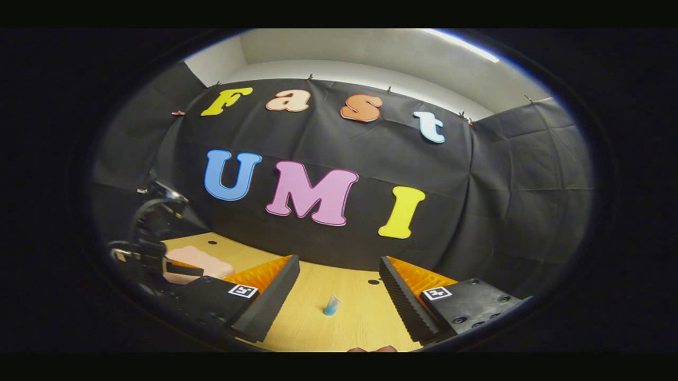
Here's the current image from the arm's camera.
The tube @ x=332, y=305 is at a depth of 16 in.
Point x=357, y=299 is at a depth of 21 in.
Point x=462, y=133 is at a depth of 27 in.
Point x=459, y=278 is at a depth of 27 in.
Point x=279, y=143 is at a depth of 27 in.
